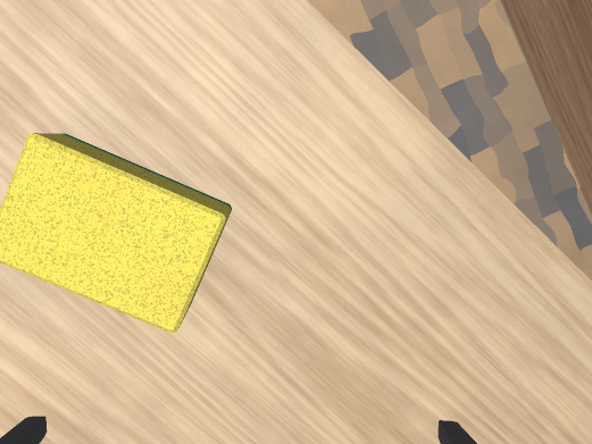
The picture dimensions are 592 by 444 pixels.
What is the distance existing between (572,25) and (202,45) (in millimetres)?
922

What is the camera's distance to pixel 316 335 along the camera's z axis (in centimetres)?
29.1

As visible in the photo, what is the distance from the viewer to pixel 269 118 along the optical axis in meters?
0.271

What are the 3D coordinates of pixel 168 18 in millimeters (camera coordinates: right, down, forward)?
(-64, -103, 261)

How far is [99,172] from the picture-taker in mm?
235

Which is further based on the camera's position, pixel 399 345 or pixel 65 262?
pixel 399 345

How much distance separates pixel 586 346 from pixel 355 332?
0.130m

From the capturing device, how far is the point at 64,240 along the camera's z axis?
9.41 inches

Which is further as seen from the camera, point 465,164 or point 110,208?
point 465,164

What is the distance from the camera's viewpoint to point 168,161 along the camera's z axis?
0.894ft

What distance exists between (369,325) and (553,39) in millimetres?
883

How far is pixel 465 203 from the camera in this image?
282 millimetres

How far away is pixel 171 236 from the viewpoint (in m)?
0.241

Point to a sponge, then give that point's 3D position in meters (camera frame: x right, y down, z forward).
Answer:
(107, 228), at (-0.087, 0.003, 0.239)

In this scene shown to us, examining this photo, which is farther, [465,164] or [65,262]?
[465,164]

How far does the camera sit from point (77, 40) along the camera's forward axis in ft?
0.856

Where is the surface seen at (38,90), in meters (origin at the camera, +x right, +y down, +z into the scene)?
(-0.132, -0.067, 0.264)

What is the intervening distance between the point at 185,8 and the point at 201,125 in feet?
0.193
